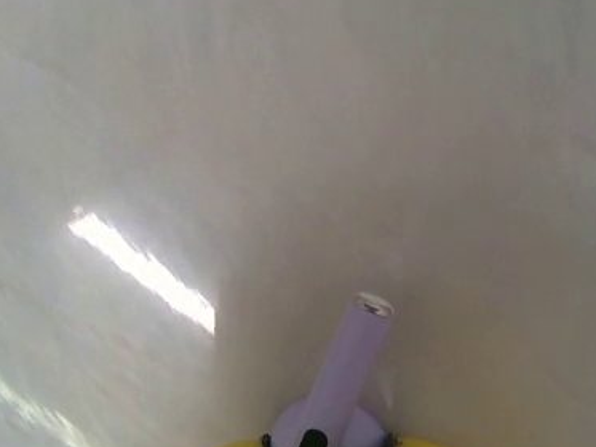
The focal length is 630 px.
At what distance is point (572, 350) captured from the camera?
0.08 metres

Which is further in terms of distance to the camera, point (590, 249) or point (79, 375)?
point (79, 375)

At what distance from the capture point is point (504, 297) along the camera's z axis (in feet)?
0.26

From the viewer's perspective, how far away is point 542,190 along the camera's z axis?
75 millimetres

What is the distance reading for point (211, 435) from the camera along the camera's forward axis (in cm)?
9.6

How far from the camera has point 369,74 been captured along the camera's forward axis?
0.08 meters

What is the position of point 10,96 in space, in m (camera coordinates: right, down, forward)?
(-0.039, -0.017, 0.087)

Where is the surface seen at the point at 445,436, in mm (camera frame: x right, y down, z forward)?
(21, 30, 88)

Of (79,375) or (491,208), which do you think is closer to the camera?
(491,208)

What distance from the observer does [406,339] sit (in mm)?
85

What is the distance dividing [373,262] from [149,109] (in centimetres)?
3.5

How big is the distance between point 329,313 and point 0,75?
55 mm

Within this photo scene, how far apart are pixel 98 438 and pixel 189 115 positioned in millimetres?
55

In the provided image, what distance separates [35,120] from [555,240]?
7.0 centimetres

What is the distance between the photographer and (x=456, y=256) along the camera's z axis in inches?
3.15

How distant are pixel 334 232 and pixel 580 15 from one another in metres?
0.04

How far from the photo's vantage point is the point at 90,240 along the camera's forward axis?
0.298ft

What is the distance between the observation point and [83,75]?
0.08 metres

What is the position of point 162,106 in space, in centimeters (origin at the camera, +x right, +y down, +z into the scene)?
(-1.8, -1.5, 8.3)

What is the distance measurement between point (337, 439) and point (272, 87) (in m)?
0.05
